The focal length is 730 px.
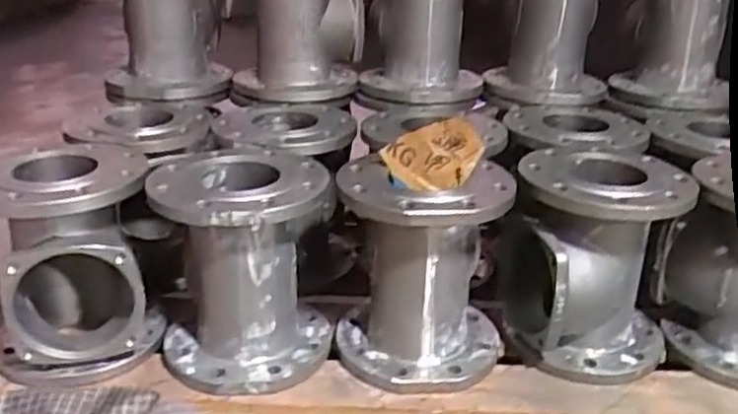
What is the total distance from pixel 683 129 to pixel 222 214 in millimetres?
685

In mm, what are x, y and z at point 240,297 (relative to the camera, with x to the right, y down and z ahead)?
(-160, 112, 905)

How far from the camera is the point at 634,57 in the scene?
1230mm

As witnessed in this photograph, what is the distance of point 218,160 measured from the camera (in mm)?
912

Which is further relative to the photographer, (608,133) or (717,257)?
(608,133)

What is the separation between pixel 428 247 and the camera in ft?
2.74

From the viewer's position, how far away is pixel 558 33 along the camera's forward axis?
115.1 centimetres

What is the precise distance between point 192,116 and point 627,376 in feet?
2.25

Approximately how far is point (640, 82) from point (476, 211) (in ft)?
1.78

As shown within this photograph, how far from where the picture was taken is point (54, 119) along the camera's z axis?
87.32 inches

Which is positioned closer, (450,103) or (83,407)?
(83,407)

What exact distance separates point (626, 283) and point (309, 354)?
0.40m

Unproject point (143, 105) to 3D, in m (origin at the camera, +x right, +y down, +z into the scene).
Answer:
(-0.342, -0.153, 1.105)

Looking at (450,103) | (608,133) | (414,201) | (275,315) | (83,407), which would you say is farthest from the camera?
(450,103)

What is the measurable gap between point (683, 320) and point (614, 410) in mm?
229

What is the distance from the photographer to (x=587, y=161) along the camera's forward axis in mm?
920

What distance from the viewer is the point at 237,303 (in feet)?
2.99

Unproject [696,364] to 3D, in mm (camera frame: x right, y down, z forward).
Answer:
(415, 200, 926)

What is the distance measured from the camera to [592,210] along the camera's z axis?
81.3 centimetres

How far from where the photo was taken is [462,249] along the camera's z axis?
87.3 cm

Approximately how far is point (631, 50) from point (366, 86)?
0.46 m

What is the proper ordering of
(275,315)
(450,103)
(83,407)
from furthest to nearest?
(450,103) → (275,315) → (83,407)

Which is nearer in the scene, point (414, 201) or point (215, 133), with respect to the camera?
point (414, 201)
